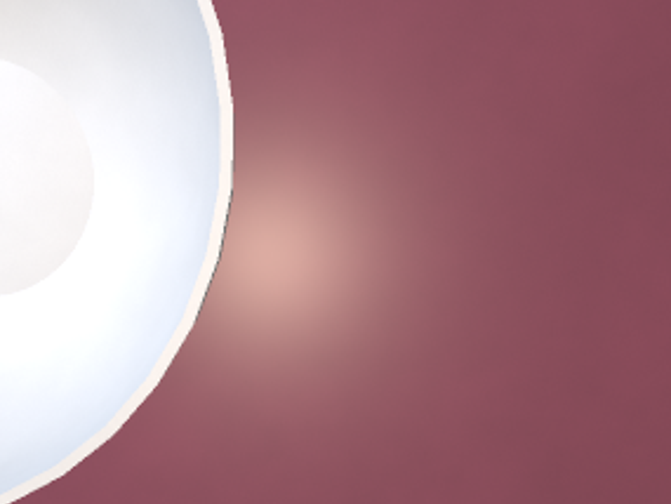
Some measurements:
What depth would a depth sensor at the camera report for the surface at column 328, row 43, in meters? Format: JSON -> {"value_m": 0.259}
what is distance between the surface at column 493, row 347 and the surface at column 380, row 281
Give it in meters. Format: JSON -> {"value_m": 0.044}
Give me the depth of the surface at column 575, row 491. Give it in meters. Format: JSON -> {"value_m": 0.252}
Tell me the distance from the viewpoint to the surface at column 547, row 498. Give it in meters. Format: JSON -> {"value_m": 0.252}
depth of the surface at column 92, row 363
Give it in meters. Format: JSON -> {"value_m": 0.230}
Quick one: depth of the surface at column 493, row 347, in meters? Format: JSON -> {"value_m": 0.254}
